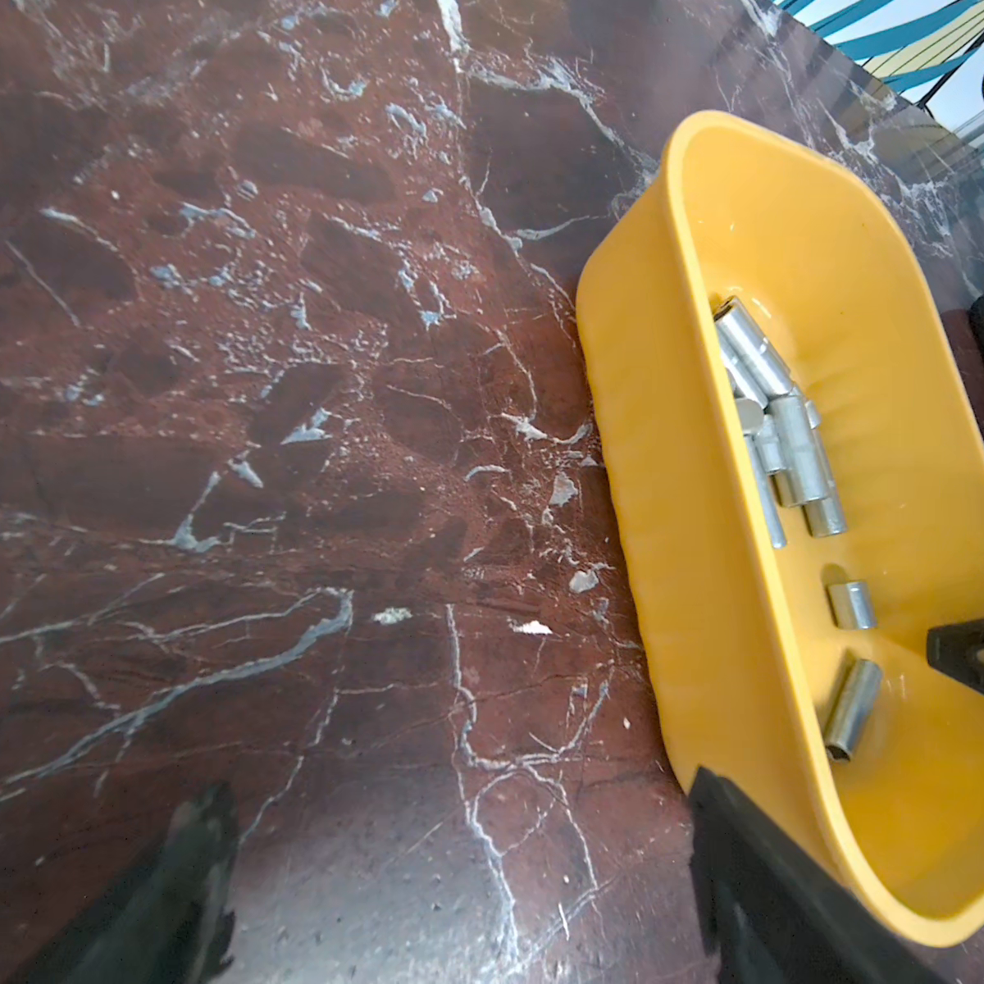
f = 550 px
**Question:** Starting at the middle of the photo, does the path to the yellow storage box at (936, 822) head towards or away from the left border?
Options: away from | towards
**Answer:** away from

**Question:** Measuring x from the photo's centre, increasing to the right, is the thin socket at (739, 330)'s horizontal error negative or positive?
Options: negative | positive
**Answer:** positive

